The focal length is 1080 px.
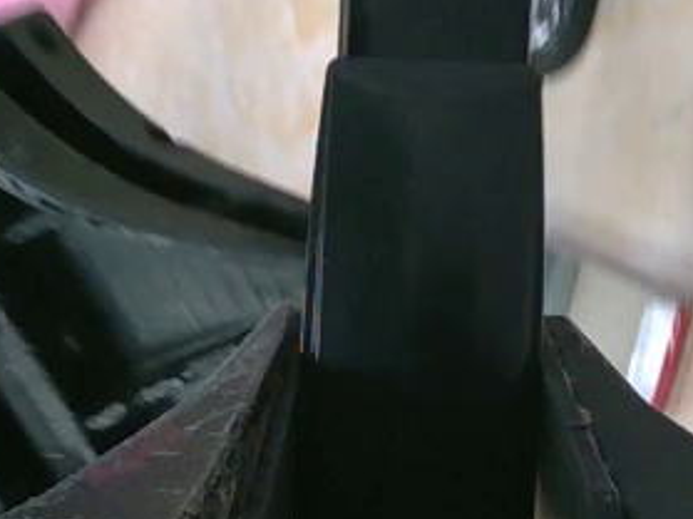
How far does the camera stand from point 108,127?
22.6 centimetres

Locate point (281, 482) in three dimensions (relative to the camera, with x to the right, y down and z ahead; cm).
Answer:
(-0.6, 2.3, 11.5)

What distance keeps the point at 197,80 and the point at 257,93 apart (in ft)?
0.180

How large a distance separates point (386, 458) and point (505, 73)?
0.155 ft

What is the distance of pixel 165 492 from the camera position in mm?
87

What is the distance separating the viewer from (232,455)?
0.096 meters

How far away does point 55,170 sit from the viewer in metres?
0.203

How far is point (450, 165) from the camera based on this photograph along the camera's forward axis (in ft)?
0.413

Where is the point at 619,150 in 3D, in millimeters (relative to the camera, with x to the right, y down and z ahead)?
(82, -33, 313)

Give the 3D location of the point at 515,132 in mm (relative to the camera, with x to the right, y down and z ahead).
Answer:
(20, -15, 126)

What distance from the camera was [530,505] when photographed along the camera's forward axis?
0.126 m

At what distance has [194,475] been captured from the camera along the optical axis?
90 millimetres

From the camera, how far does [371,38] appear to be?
0.132 meters

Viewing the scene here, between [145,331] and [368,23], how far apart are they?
10.0 centimetres

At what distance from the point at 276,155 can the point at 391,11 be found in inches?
13.05

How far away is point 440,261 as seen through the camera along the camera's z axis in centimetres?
12.5

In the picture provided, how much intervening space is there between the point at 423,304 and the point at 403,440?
0.051 ft

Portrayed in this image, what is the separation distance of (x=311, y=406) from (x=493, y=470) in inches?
0.87
